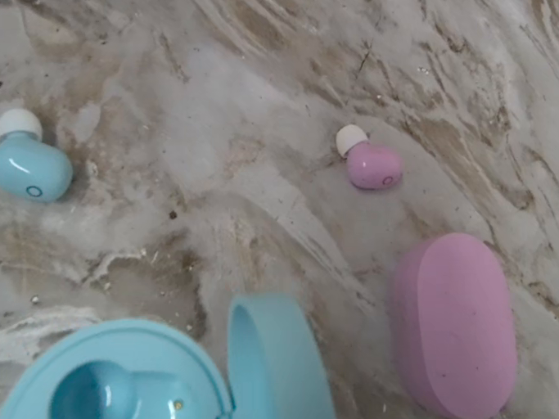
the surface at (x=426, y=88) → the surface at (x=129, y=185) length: 5.1 inches.
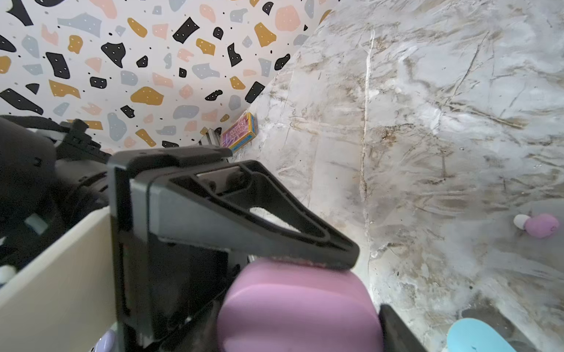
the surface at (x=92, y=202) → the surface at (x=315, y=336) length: 5.3 inches.
